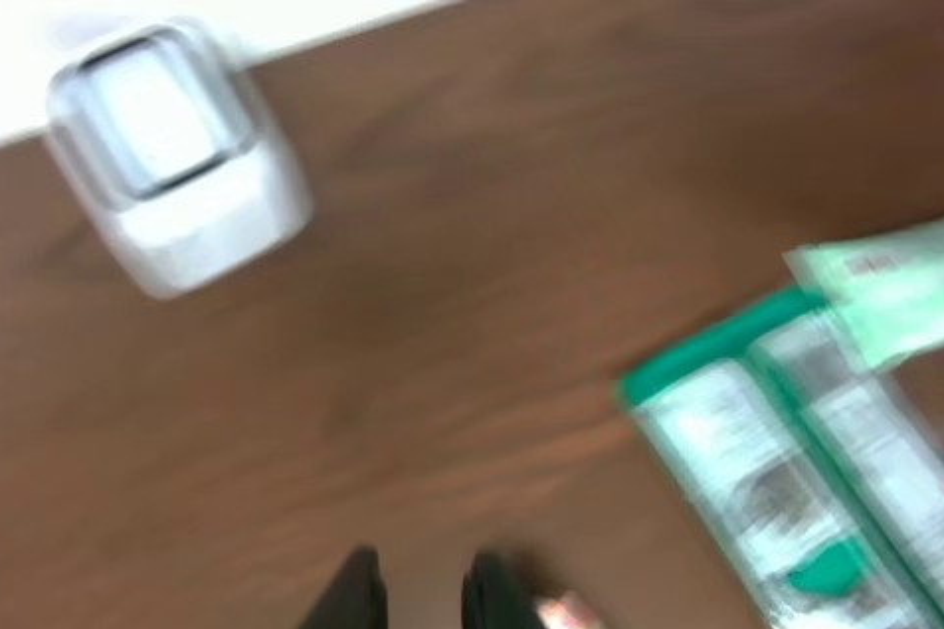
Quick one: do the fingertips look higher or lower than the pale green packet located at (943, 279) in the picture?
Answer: Lower
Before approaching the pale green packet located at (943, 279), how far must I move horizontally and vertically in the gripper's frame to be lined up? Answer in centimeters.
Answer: 30.0 cm right, then 5.1 cm down
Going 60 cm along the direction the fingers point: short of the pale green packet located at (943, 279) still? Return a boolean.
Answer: False
